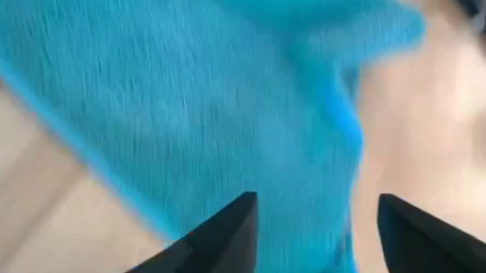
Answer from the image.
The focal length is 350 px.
Question: Tell me the horizontal and vertical moves to align the end effector with the blue towel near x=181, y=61. In meters, please. Answer in a sentence.
Answer: Relative to where the gripper currently aims, the blue towel lies 0.079m to the left and 0.033m up.

Question: How far away does the blue towel sit from the point where this was shot? In meters, please. Answer in a sentence.
Answer: The distance from the camera to the blue towel is 0.210m.

